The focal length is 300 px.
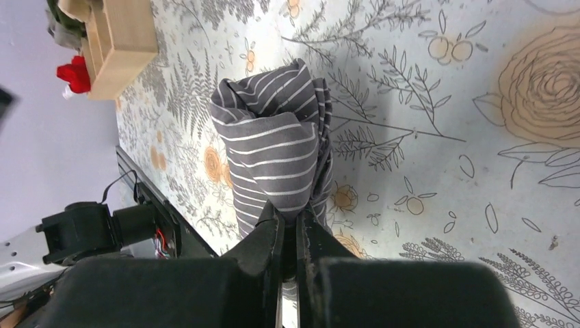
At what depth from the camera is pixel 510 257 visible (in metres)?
0.125

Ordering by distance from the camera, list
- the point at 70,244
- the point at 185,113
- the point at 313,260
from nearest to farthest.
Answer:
the point at 313,260
the point at 185,113
the point at 70,244

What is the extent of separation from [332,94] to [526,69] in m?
0.097

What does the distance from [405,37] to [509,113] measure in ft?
0.190

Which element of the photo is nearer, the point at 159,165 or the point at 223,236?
the point at 223,236

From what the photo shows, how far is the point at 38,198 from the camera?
2.118 feet

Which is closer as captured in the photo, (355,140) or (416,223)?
(416,223)

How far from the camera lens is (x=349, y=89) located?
0.564ft

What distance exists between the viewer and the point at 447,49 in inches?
5.09

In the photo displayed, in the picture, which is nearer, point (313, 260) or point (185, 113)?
point (313, 260)

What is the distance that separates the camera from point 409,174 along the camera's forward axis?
0.503 ft

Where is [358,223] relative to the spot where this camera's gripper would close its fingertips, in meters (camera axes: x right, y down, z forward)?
(0.042, 0.016, 0.035)

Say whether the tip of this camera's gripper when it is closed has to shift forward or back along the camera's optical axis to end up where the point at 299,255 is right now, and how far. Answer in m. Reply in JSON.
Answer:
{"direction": "back", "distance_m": 0.069}

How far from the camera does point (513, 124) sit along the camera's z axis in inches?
4.57

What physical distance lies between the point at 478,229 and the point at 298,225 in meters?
0.086

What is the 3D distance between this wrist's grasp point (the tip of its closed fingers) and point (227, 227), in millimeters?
195

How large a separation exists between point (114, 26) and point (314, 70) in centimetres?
30.5

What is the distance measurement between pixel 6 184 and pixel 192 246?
1.597ft

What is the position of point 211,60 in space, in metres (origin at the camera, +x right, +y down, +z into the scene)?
(-0.080, -0.105, 0.289)

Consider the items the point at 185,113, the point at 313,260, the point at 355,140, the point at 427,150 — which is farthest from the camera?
the point at 185,113

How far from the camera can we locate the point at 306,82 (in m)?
0.136

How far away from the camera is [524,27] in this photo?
10.8 centimetres

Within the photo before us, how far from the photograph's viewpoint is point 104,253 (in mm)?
443

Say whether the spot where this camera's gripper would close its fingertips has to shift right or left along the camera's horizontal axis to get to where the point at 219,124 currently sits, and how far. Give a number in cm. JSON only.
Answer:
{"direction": "left", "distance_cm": 3.2}

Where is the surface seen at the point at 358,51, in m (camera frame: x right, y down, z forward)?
(0.036, -0.064, 0.164)

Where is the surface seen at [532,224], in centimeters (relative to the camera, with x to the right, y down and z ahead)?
(9.6, 2.3, 11.7)
